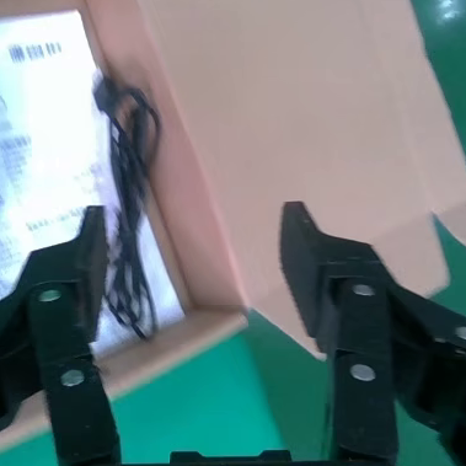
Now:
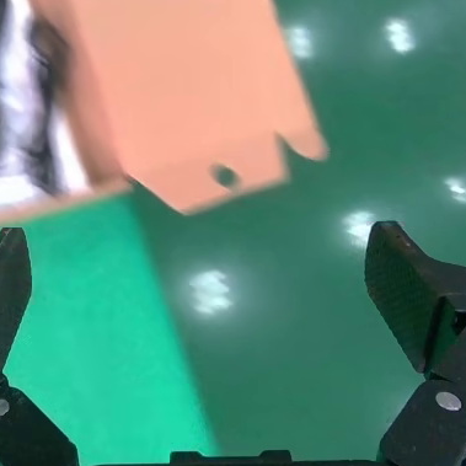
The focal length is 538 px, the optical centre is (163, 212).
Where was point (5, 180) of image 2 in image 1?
hidden
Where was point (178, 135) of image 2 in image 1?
hidden
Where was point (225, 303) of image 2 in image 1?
hidden
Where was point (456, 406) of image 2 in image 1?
on the gripper
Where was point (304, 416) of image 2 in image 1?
out of view
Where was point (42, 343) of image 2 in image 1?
out of view
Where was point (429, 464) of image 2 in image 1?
on the gripper
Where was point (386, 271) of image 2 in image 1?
on the gripper
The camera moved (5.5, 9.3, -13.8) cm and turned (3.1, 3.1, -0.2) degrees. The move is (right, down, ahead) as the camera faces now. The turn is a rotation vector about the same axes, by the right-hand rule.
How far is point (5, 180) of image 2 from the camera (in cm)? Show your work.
Match in image 1: hidden, so can't triangulate
Depth: about 44.4 cm
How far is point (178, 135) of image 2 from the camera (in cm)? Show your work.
Match in image 1: hidden, so can't triangulate
Depth: about 46.4 cm
